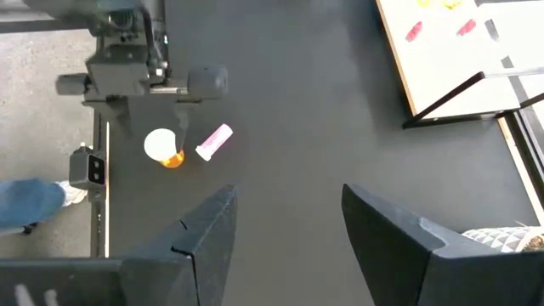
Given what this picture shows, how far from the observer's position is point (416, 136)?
499 millimetres

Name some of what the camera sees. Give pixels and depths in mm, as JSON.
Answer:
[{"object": "pink bottle", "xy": [213, 142], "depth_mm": 443}]

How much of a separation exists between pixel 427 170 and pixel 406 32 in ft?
0.84

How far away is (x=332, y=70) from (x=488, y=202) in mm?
356

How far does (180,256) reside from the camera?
2.29 inches

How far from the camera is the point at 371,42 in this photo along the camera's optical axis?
0.55 metres

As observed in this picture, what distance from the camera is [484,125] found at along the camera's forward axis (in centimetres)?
51.8

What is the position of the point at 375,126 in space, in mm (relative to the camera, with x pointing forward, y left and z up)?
(498, -189, 45)

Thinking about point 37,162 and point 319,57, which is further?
point 37,162

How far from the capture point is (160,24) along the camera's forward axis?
0.999 feet

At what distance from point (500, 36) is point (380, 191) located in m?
0.39

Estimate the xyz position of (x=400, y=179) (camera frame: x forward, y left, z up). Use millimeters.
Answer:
(472, -223, -49)

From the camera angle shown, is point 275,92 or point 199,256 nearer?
point 199,256

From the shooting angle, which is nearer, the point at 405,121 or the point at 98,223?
the point at 98,223

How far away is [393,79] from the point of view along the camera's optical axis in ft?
1.74

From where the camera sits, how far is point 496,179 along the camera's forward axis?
0.49 meters

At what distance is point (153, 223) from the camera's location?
0.42 meters

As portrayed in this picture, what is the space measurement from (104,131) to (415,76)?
1.764 ft
